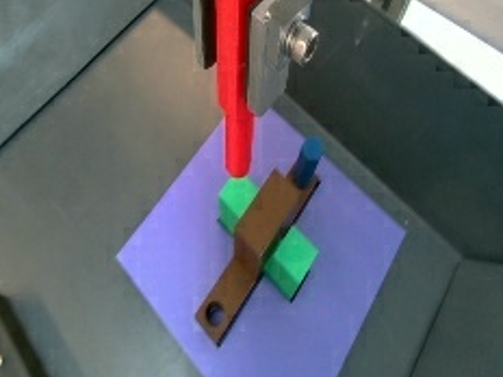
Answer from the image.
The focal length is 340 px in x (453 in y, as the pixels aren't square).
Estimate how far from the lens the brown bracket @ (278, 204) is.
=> 307 millimetres
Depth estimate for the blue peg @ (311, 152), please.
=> 342 millimetres
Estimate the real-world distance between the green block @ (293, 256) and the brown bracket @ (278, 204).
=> 41 millimetres
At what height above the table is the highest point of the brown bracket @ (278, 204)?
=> 134 millimetres
